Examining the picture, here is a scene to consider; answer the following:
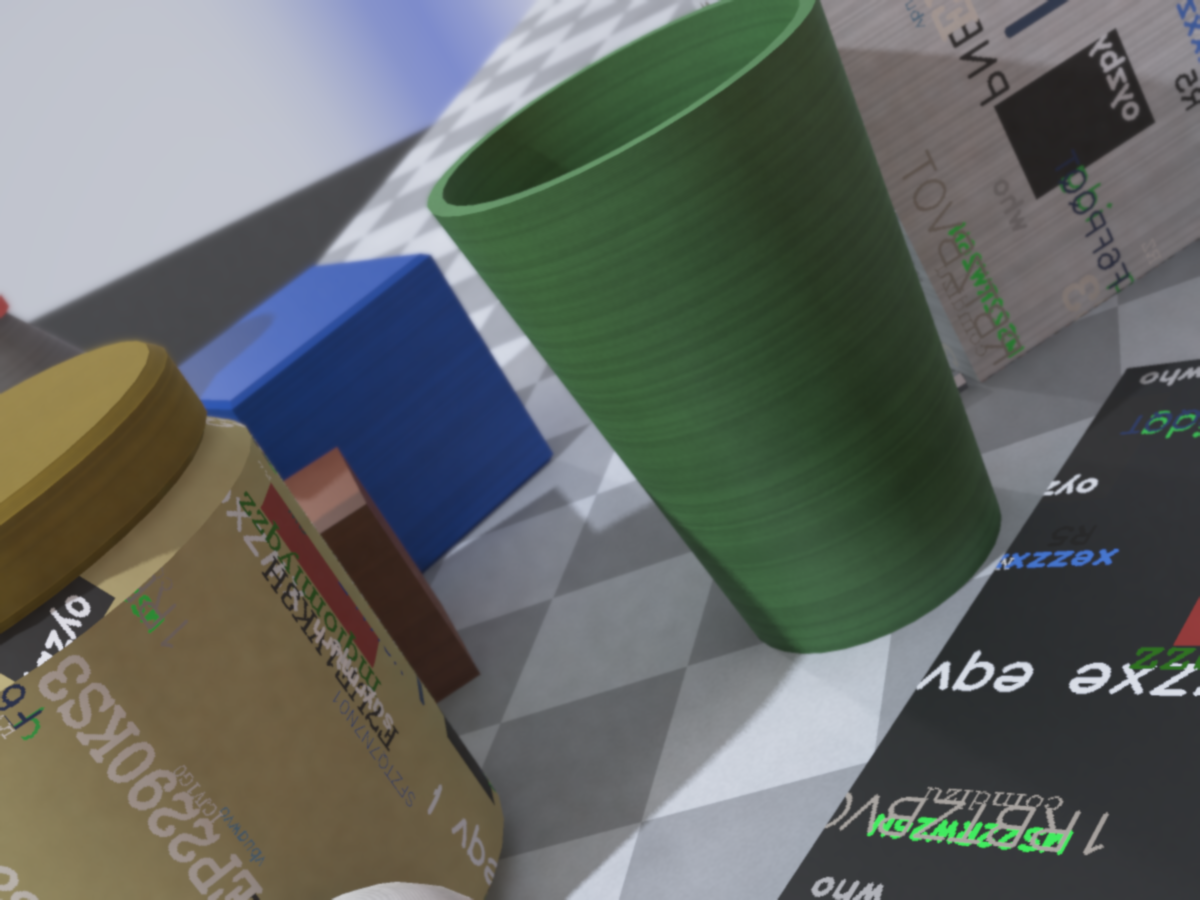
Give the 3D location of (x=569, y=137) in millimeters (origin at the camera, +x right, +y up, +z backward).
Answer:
(-6, 57, -319)

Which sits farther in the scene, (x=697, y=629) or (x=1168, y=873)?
(x=697, y=629)

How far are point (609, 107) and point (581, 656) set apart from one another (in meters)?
0.108

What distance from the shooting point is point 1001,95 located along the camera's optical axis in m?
0.345

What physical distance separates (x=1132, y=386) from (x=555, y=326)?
0.106 meters

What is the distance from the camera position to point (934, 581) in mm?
298

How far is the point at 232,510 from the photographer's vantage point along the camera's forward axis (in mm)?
260

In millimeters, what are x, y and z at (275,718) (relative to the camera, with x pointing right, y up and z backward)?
(-48, -39, -257)

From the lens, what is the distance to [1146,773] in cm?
22.6

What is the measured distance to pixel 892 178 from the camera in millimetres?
343

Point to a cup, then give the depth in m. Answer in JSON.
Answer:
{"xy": [739, 317], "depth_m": 0.269}

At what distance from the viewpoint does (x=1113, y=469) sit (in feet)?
0.954

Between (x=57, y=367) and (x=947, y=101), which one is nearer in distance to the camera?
(x=57, y=367)

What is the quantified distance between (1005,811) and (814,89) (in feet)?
0.362

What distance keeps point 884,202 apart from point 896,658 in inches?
2.97

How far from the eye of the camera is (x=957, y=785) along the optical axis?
24.3cm

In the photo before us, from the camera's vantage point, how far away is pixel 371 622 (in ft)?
0.944

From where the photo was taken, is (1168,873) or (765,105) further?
(765,105)
